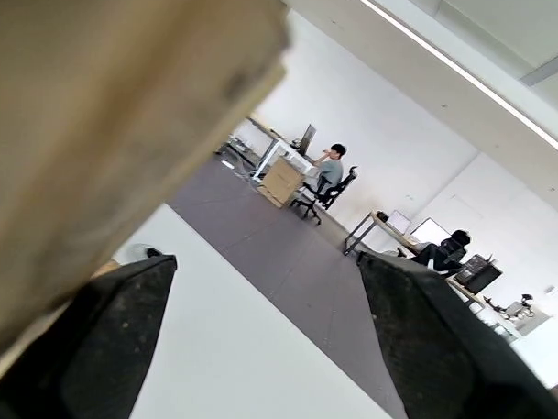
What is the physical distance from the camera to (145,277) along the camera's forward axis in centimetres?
7.3

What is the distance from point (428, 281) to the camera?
0.069m

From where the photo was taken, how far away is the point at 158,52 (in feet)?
0.206

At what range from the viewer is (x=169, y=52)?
2.53 inches

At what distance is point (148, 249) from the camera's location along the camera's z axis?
35.5cm

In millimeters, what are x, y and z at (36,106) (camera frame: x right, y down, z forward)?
(-47, -20, 55)

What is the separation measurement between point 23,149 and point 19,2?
1.02 inches

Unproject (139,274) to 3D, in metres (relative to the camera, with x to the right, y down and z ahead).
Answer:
(-0.036, 0.017, 0.071)

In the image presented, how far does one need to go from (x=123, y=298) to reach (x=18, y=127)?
40 millimetres

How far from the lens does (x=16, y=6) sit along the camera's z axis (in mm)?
48

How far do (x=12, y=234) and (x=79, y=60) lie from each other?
0.131 feet

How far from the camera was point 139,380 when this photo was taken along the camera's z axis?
0.242 feet

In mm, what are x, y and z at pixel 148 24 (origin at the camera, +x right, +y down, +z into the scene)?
(-27, -38, 59)

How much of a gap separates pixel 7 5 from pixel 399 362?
0.362 ft

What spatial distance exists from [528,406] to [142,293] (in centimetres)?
8.4

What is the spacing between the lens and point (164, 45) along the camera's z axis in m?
0.063

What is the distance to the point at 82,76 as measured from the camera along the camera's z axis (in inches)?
2.24
